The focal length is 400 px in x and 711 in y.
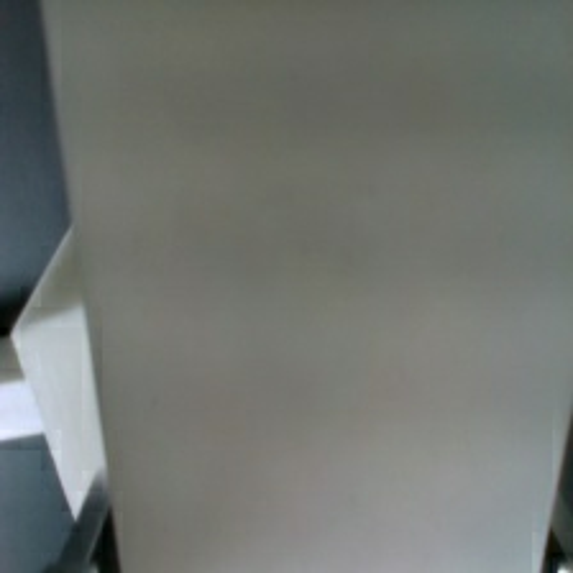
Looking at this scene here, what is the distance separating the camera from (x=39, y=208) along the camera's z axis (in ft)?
0.71

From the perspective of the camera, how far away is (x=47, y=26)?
19.4 cm

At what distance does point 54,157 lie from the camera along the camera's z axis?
8.27 inches

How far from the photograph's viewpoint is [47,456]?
0.25 m

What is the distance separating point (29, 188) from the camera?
0.21 m

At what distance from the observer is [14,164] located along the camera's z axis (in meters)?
0.21

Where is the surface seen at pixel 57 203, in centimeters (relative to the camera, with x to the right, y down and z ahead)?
(-12.4, -2.4, 21.7)

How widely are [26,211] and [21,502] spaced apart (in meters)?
0.12

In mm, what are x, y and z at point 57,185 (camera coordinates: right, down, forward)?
(-123, -29, 214)

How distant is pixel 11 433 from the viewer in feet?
0.71

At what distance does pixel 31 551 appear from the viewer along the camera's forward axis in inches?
10.75

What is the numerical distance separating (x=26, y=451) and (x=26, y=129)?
117 mm

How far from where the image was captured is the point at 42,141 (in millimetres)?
208

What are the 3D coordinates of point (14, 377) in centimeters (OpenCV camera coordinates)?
(-14.4, 2.8, 21.1)
